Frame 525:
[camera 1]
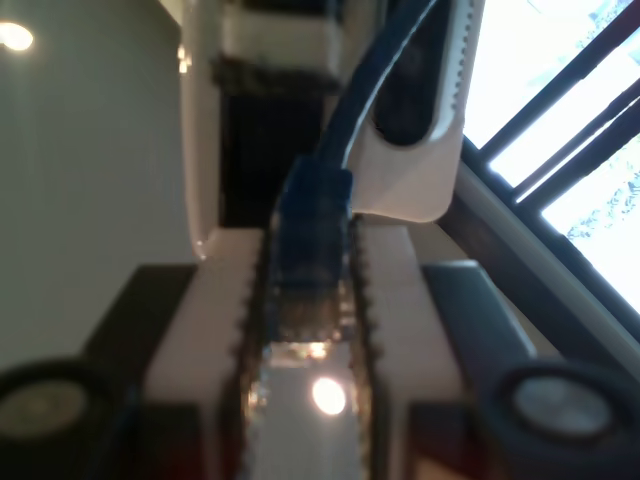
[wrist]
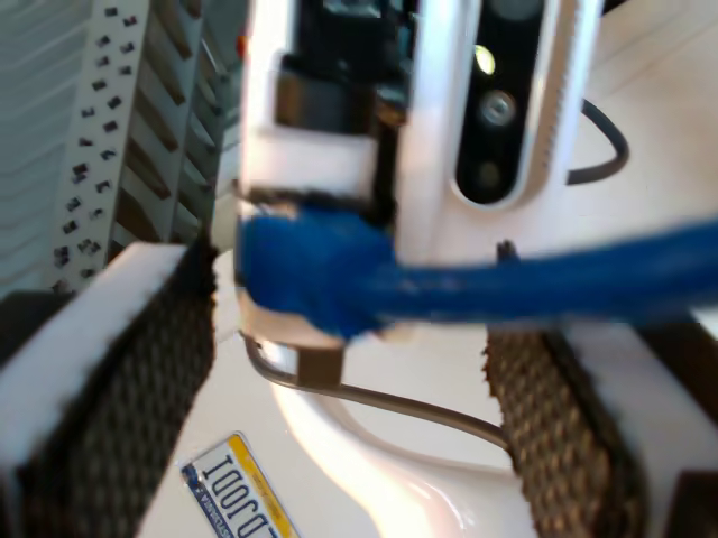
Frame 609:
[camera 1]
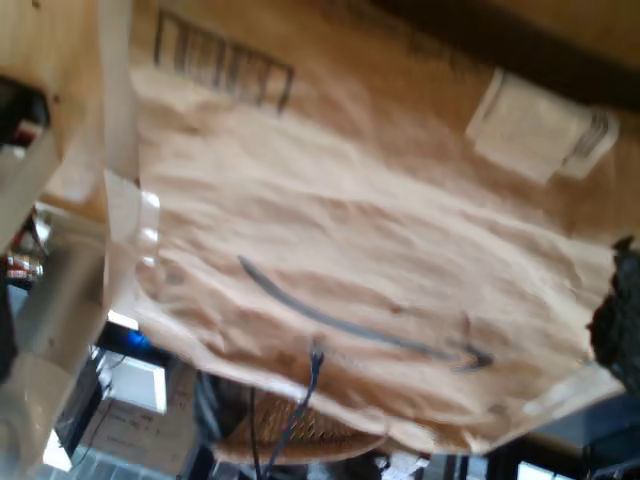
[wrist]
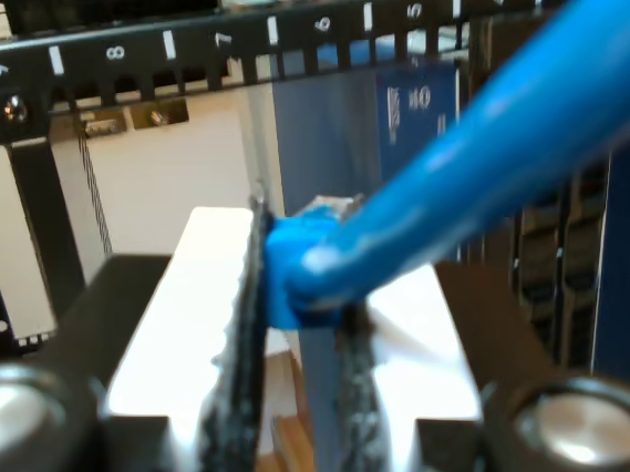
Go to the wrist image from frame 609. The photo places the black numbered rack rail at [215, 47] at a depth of 1.0 ft.
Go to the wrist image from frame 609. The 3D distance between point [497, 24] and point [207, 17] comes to 0.4 ft.
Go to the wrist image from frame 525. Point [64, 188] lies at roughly 10.7 ft from the camera.
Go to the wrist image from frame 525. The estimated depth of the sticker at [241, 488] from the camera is 4.3 ft.
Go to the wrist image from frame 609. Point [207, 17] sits 1.0 ft from the camera.
